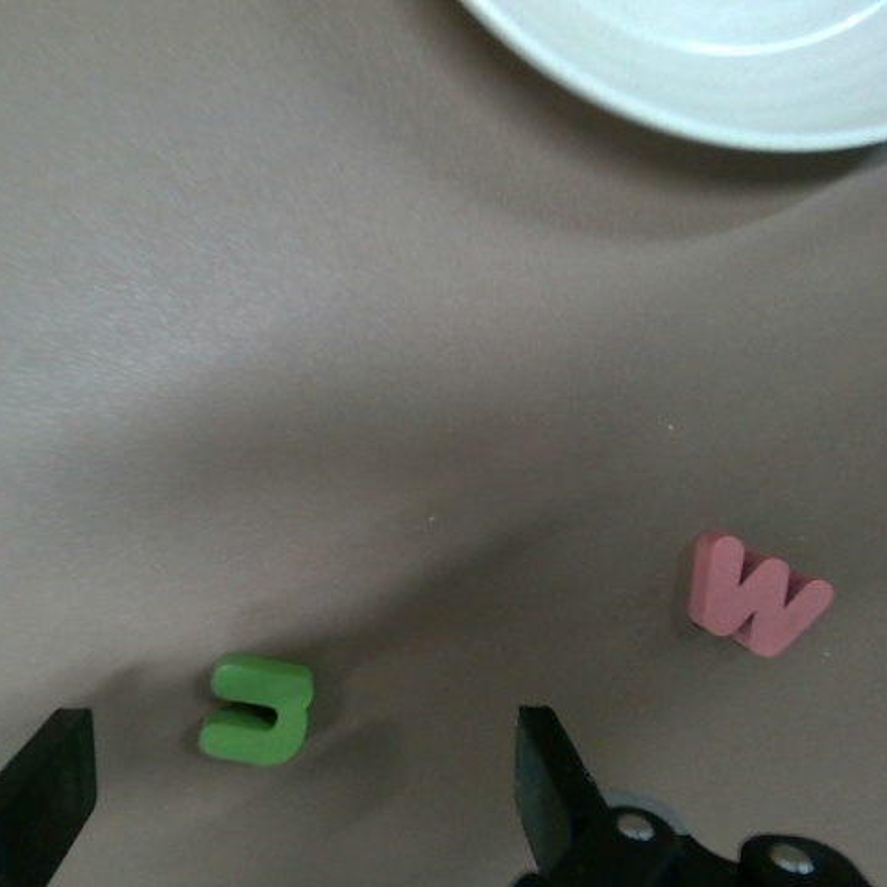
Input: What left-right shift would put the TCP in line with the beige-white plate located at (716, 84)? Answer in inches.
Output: right 3.7 in
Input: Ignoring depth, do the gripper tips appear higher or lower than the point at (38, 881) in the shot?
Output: higher
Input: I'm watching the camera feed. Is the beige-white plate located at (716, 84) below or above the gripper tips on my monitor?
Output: above
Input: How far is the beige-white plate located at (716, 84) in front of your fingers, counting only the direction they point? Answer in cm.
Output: 1.1 cm
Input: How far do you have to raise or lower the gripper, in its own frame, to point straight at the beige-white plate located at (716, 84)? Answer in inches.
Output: up 5.7 in
